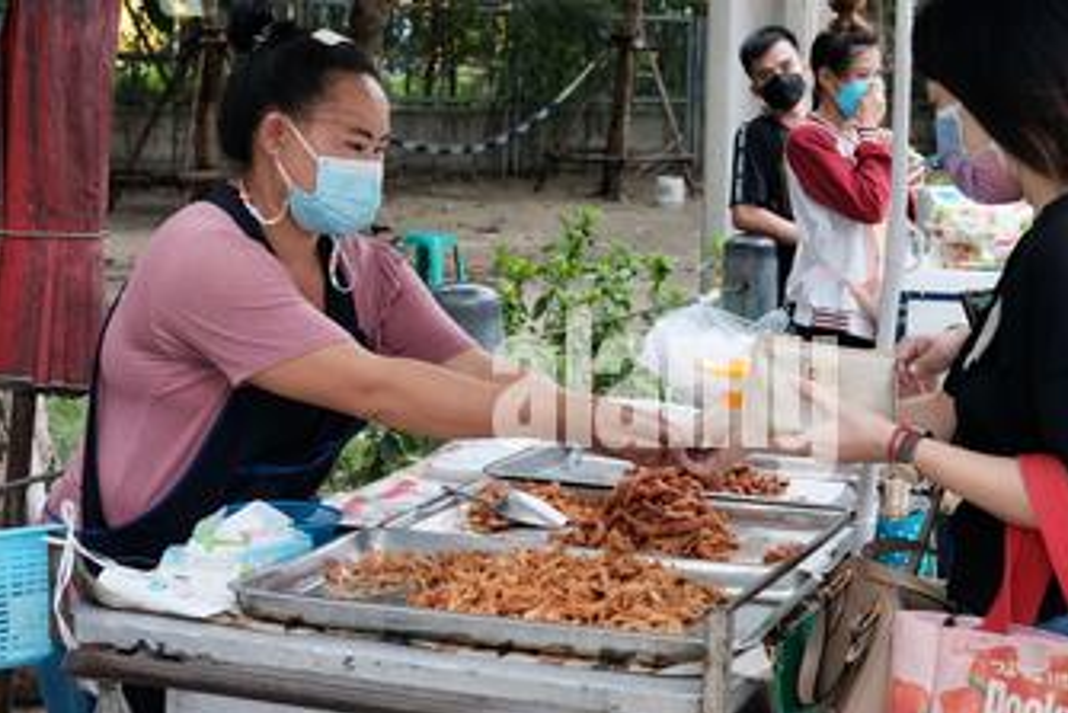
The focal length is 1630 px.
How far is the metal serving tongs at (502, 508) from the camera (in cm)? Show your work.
Edge pixels: (445, 489), (568, 522)
True size ≈ 23.1 cm
Size in the image = √((568 − 445)² + (522 − 489)²) = 127 px
Depth = focal length × true size / size in the image = 1630 × 23.1 / 127 = 296.5 cm
